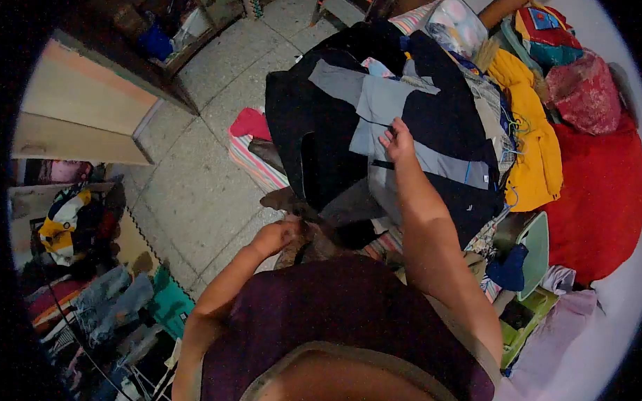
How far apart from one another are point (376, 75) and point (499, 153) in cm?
47.5

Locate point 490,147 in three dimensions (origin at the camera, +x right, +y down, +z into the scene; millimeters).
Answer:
(518, -164, 493)

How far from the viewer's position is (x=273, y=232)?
1.617 feet

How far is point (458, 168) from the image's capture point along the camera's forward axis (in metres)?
0.550

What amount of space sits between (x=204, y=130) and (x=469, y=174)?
1.518 metres

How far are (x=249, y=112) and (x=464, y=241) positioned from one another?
0.869 metres

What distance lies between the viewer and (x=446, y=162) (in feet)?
1.859

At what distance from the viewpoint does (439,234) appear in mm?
319

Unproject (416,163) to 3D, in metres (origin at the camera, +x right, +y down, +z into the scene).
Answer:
(0.223, -0.088, 0.465)

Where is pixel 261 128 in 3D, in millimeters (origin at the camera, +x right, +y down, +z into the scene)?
(-203, -243, 680)

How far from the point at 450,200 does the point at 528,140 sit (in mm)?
446

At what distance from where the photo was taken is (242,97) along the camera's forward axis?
4.071 ft

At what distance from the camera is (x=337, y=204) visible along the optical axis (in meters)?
0.738

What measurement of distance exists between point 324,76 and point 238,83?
0.937 m

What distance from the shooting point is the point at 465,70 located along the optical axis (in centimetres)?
49.4

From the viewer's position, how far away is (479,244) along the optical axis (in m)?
0.758

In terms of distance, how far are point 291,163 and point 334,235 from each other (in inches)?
12.34

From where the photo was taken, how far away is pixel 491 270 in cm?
77.5
